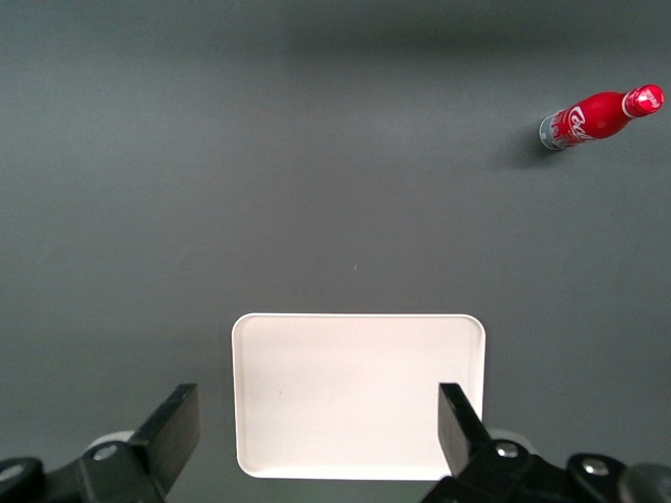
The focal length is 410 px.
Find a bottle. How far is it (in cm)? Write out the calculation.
Location: (602, 114)
Edges: (592, 95), (610, 135)
Apparent span = √((610 − 592)² + (135 − 95)²) = 44 px
Physical span ≈ 5.1 cm
Depth = focal length × physical span ÷ apparent span = 410 × 5.1 ÷ 44 = 47.5 cm
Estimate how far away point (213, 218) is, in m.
0.585
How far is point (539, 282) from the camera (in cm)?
58.7
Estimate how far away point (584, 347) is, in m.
0.596
